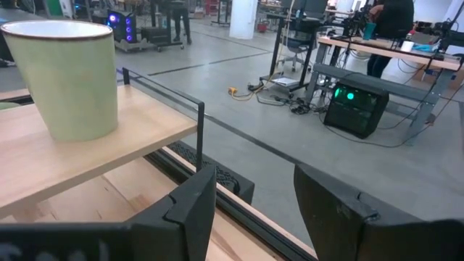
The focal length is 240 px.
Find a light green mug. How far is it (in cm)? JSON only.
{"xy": [61, 50], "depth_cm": 21.4}
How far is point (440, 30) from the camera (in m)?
2.25
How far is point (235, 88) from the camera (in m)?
3.29
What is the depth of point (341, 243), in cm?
6.8
